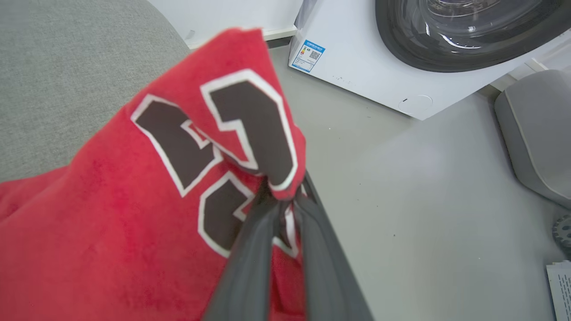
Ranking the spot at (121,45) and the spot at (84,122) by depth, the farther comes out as the spot at (121,45).
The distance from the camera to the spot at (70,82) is 164 mm.
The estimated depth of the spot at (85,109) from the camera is 161 mm.
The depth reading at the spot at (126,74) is 186 mm.
